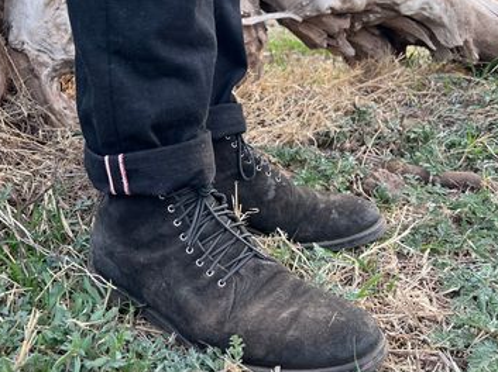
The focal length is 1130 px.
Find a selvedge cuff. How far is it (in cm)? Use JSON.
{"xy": [153, 168], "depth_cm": 107.4}
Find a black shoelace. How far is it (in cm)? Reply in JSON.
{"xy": [212, 231], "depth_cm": 113.2}
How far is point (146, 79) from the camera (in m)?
1.047
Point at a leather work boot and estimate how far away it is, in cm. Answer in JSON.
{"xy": [229, 288], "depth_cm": 111.1}
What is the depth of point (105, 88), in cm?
105.0
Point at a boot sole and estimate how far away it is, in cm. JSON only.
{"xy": [265, 371], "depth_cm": 107.5}
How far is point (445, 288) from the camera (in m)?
1.244
